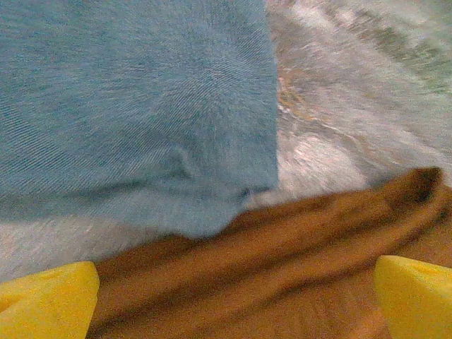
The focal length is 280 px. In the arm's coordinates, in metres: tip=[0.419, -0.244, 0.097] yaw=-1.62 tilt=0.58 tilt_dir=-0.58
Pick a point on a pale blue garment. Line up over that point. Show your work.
Pale blue garment: pixel (138, 102)
Going straight down, the gripper lands at: (195, 237)
Offset right in the picture: about -0.032 m
Offset up in the picture: about 0.069 m
Picture right, in the arm's axes = (cos(yaw), sin(yaw)) = (cos(-1.62), sin(-1.62)) = (-0.049, -0.999)
Picture up, in the arm's axes = (-sin(yaw), cos(yaw)) = (0.999, -0.049)
Move = offset right * picture right + offset up * picture up = -0.032 * (-0.049, -0.999) + 0.069 * (0.999, -0.049) = (0.070, 0.029) m
Goal = tip + move = (0.419, -0.244) + (0.070, 0.029) = (0.489, -0.215) m
Length of the move = sqrt(0.070^2 + 0.029^2) = 0.076 m
Lined up already (within 0.02 m)? 0.076 >= 0.02, so no
